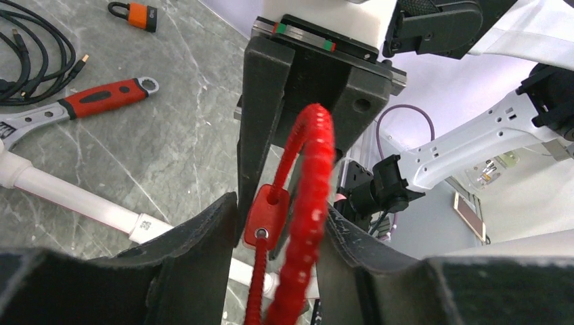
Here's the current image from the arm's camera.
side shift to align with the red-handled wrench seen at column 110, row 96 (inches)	9.3 left
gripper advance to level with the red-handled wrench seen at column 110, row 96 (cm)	24.0
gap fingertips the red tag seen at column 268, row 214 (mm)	12
